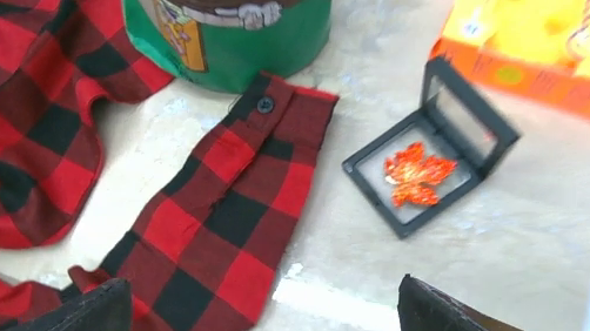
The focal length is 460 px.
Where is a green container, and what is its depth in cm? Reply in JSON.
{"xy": [216, 46], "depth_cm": 30.8}
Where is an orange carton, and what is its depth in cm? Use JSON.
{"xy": [537, 28], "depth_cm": 30.5}
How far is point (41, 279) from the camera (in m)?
0.364
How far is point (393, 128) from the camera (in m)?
0.337
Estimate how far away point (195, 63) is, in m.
0.331
